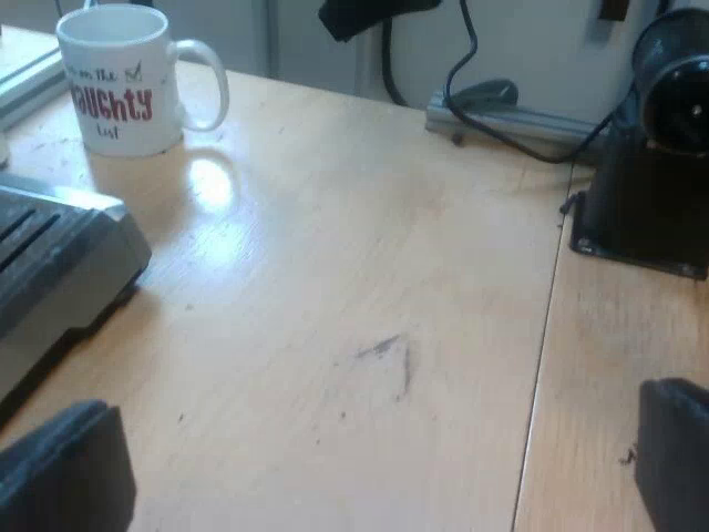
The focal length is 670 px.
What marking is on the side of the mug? It has printed lettering in red and dark colours, including the word "naughty", with a small ticked box.
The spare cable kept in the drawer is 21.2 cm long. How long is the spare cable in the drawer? 21.2 cm
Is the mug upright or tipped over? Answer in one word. Upright
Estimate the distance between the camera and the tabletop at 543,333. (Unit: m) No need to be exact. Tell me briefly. Depth: 0.41 metres.
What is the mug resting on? The mug is resting on the wooden tabletop.
